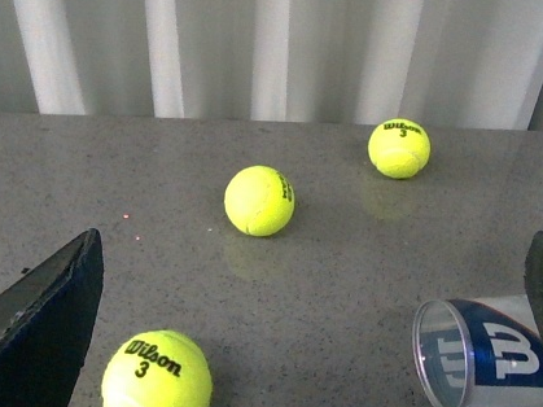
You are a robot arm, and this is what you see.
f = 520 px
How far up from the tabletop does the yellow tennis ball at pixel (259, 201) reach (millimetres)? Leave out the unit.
62
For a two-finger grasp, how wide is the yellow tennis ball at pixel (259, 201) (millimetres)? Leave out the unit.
66
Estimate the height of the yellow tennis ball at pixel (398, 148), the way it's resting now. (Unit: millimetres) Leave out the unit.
64
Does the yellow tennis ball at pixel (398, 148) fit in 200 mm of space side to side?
yes
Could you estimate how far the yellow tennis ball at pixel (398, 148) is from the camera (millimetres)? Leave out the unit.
573
